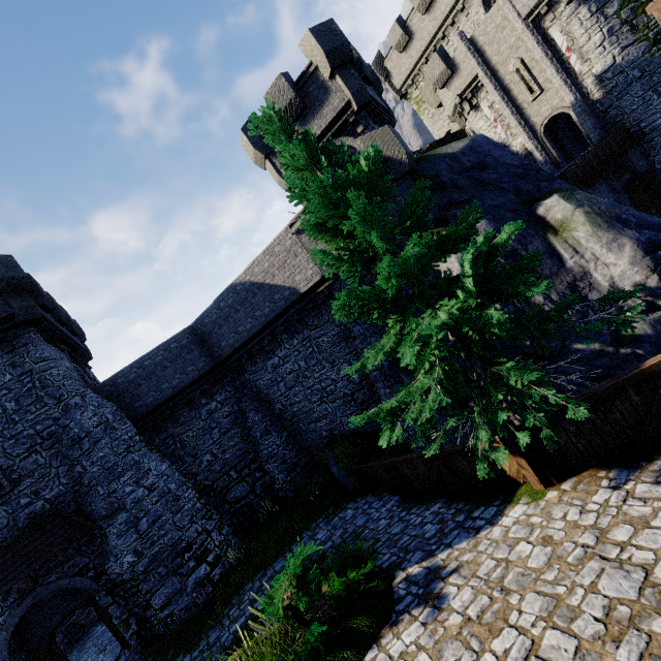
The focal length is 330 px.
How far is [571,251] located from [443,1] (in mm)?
26418

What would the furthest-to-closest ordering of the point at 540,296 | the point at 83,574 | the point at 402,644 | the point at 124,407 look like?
1. the point at 124,407
2. the point at 83,574
3. the point at 540,296
4. the point at 402,644

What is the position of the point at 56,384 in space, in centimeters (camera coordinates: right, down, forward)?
(-1193, 236, 1438)

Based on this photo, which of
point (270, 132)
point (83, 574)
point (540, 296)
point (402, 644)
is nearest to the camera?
point (402, 644)

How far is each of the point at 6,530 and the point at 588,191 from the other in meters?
27.8

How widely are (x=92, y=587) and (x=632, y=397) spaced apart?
61.6 ft

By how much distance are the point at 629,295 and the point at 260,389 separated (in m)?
15.5

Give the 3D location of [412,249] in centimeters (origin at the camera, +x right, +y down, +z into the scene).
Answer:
(150, -148, 603)

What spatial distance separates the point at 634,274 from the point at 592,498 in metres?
7.39

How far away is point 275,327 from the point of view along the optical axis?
15.6m

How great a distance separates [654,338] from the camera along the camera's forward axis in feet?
29.1

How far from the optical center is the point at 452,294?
6.62 m

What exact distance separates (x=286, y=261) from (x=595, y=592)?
12830 millimetres

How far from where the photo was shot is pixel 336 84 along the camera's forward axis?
48.7 ft

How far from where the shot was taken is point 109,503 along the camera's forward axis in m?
13.5

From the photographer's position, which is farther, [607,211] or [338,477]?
[338,477]

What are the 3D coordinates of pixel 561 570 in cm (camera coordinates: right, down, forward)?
(307, 319, 439)

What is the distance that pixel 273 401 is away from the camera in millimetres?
17844

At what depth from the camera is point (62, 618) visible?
13.3 metres

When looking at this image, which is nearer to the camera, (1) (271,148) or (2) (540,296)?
(2) (540,296)

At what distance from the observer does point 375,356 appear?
7.98 m

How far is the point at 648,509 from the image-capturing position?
4.59 metres

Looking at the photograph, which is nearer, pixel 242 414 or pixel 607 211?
pixel 607 211
